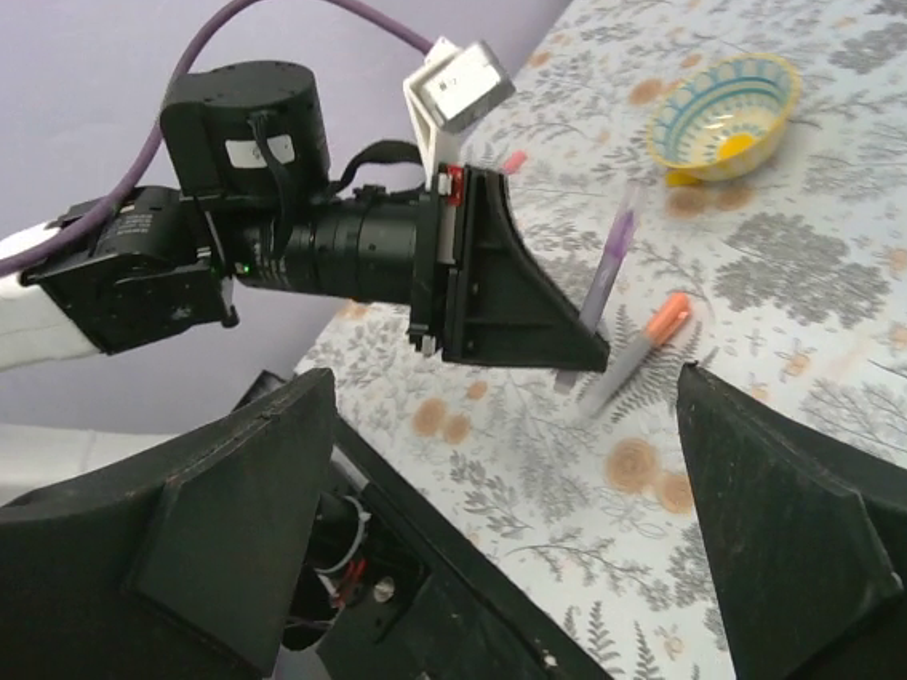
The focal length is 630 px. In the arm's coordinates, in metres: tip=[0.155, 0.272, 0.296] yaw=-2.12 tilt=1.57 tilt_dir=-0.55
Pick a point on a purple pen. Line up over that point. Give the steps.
Purple pen: at (602, 292)
Where the gripper would land: (812, 625)
Error right in the picture ≈ -0.035 m
Error up in the picture ≈ 0.145 m
Picture right, in the arm's axes = (cos(yaw), sin(yaw)) = (cos(-2.12), sin(-2.12)) = (-0.522, -0.853)
Picture up, in the arm's axes = (-sin(yaw), cos(yaw)) = (0.853, -0.522)
Move = error right × picture right + error up × picture up = -0.035 × (-0.522, -0.853) + 0.145 × (0.853, -0.522) = (0.142, -0.046) m
New position = tip + move = (0.155, 0.272) + (0.142, -0.046) = (0.297, 0.226) m
Length of the move = √(0.142² + (-0.046)²) = 0.149 m
Lined up to begin with (within 0.02 m)? 0.149 ≥ 0.02, so no
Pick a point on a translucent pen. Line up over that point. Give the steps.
Translucent pen: at (669, 319)
Where the gripper would land: (812, 625)
Error right in the picture ≈ -0.038 m
Error up in the picture ≈ 0.210 m
Picture right, in the arm's axes = (cos(yaw), sin(yaw)) = (cos(-2.12), sin(-2.12)) = (-0.522, -0.853)
Picture up, in the arm's axes = (-sin(yaw), cos(yaw)) = (0.853, -0.522)
Move = error right × picture right + error up × picture up = -0.038 × (-0.522, -0.853) + 0.210 × (0.853, -0.522) = (0.199, -0.077) m
New position = tip + move = (0.155, 0.272) + (0.199, -0.077) = (0.354, 0.195) m
Length of the move = √(0.199² + (-0.077)²) = 0.213 m
Lined up to begin with (within 0.02 m)? 0.213 ≥ 0.02, so no
